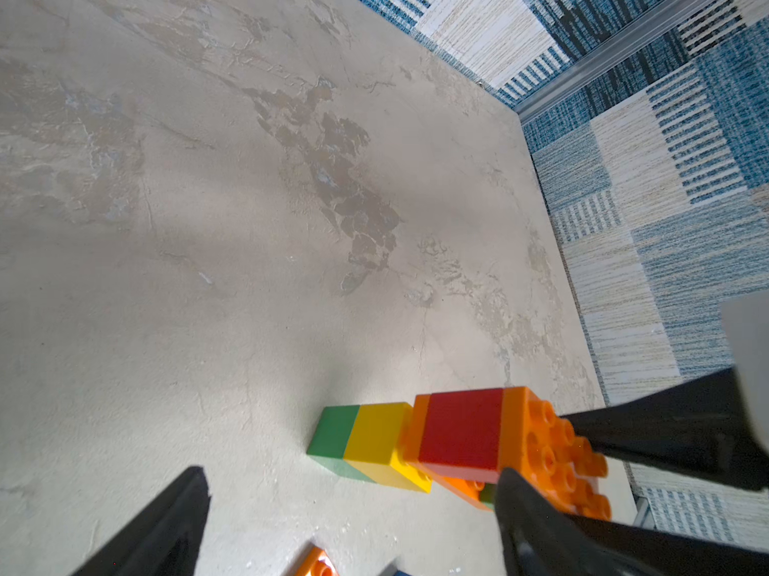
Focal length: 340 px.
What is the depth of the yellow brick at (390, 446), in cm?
17.6
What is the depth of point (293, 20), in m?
0.318
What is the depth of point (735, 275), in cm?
49.5
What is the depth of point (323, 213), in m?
0.277
